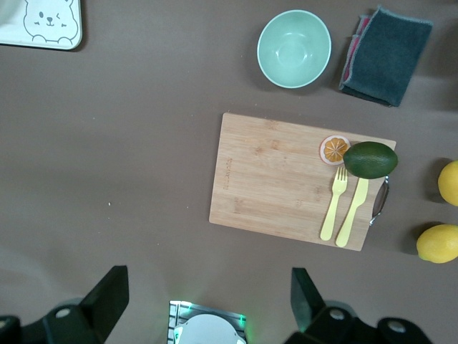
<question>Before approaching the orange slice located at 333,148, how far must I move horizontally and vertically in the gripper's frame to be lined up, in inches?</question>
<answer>In the gripper's frame, pointing the fingers straight at the orange slice located at 333,148 calls for a shift of 8.2 inches to the right and 2.5 inches up.</answer>
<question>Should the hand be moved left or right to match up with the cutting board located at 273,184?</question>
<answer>Aligning the TCP with the cutting board located at 273,184 requires a shift to the right.</answer>
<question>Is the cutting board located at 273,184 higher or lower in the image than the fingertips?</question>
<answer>In the image, the cutting board located at 273,184 appears higher than the fingertips.</answer>
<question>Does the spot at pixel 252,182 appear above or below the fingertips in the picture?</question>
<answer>In the picture, the spot at pixel 252,182 is above the fingertips.</answer>
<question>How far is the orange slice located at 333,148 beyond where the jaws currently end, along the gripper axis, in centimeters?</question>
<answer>The fingertips would draw level with the orange slice located at 333,148 after a forward move of 36.6 centimeters.</answer>
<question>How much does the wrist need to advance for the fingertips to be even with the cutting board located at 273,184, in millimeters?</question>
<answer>The approach depth from the fingertips to the cutting board located at 273,184 is about 399 millimeters.</answer>
